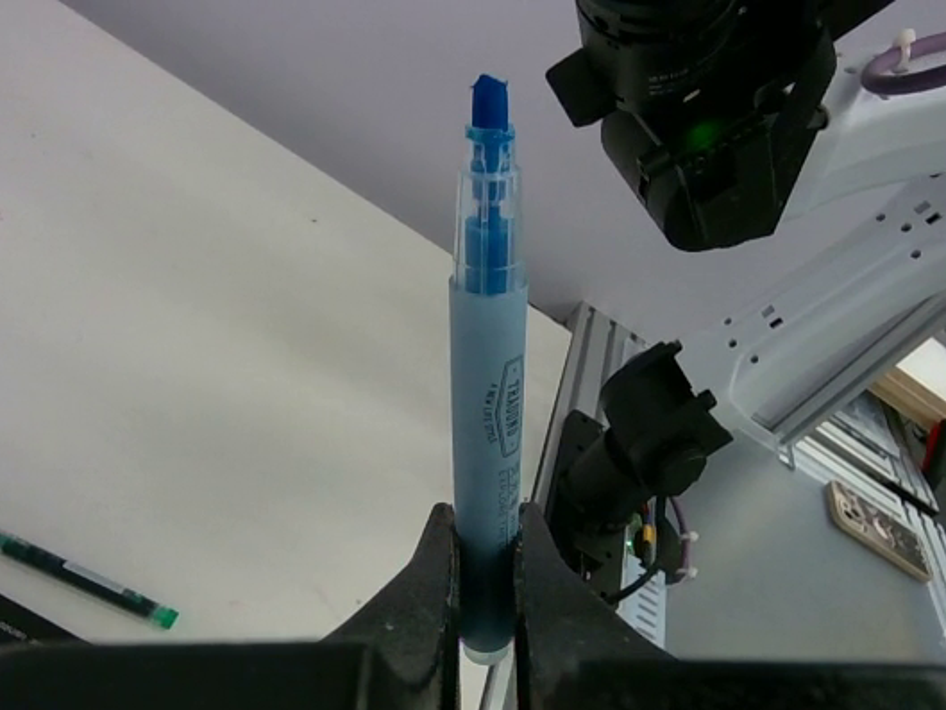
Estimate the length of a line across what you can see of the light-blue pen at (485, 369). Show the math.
Real span ≈ 1.0 cm
Endpoints: (451, 369), (523, 369)
Span in pixels = 523 − 451 = 72 px
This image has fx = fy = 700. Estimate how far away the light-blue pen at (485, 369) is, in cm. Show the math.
Distance = focal length × real span ÷ span in pixels = 700 × 1.0 ÷ 72 = 9.7 cm
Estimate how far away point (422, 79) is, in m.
0.69
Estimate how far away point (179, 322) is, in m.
0.48
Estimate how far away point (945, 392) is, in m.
1.05
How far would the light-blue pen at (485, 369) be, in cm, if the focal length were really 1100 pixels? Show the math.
Distance = focal length × real span ÷ span in pixels = 1100 × 1.0 ÷ 72 = 15.3 cm
